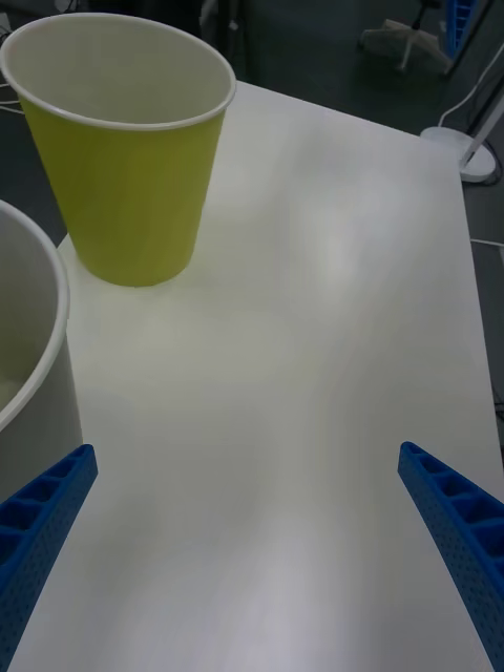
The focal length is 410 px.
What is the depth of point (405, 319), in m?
0.582
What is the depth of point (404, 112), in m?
2.587
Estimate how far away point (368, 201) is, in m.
0.723
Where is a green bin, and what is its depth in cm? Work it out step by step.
Position in the image: (127, 177)
Endpoints: (47, 173), (233, 96)
Size in pixels = √((233 - 47)² + (173 - 96)²) = 201 px
True size ≈ 19.6 cm
Depth = focal length · true size / size in pixels = 410 · 19.6 / 201 = 40.0 cm
